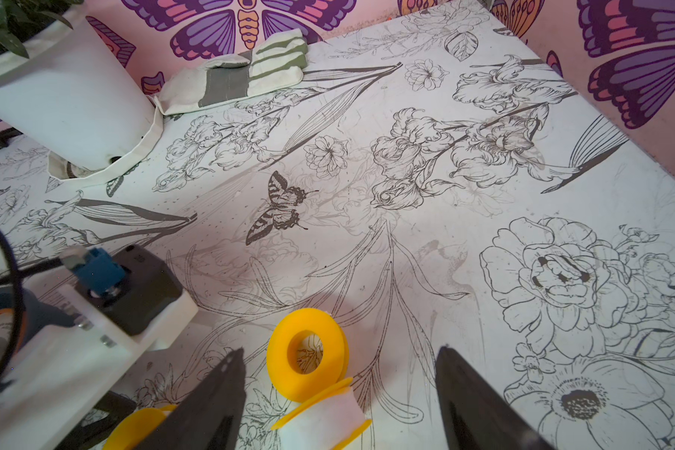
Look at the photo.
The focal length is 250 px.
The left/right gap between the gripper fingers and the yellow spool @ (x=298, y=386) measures 30mm to the left.
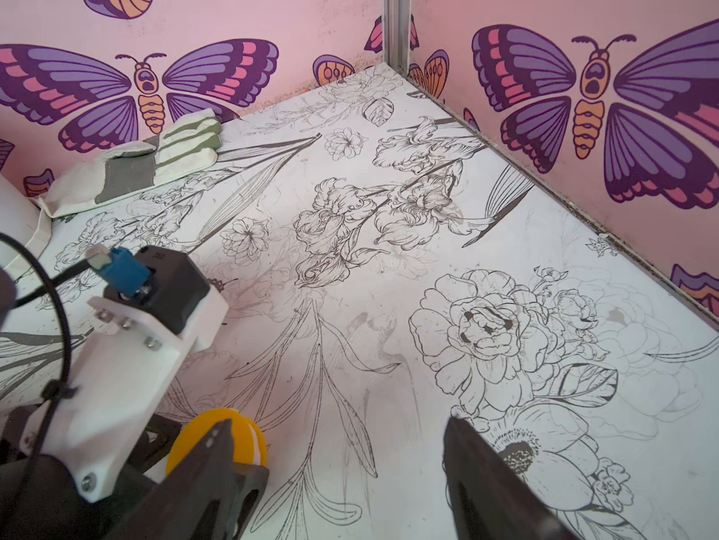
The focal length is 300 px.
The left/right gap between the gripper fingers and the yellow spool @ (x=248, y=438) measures 58mm to the left.
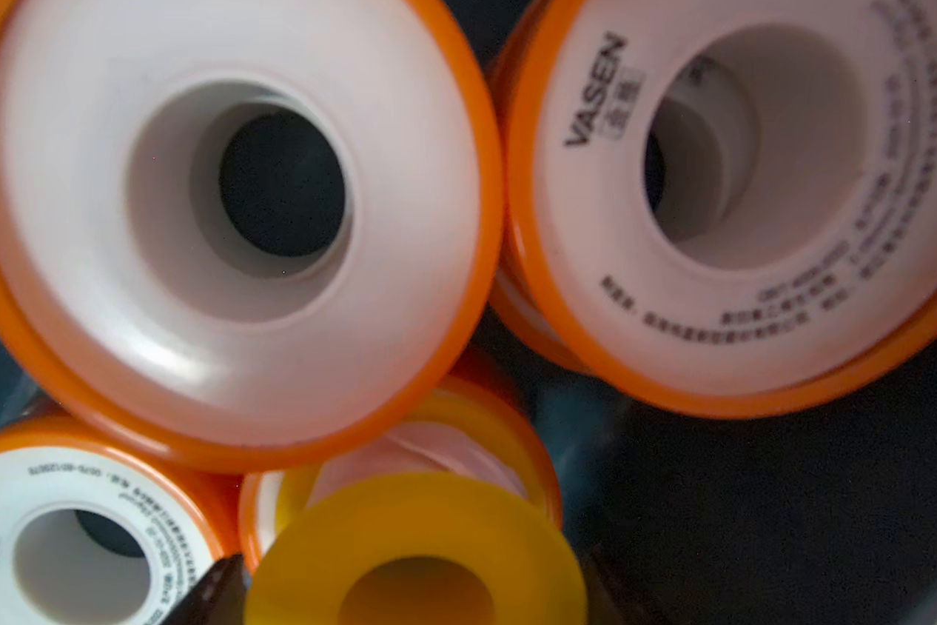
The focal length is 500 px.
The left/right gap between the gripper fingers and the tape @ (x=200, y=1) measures 26mm to the left.
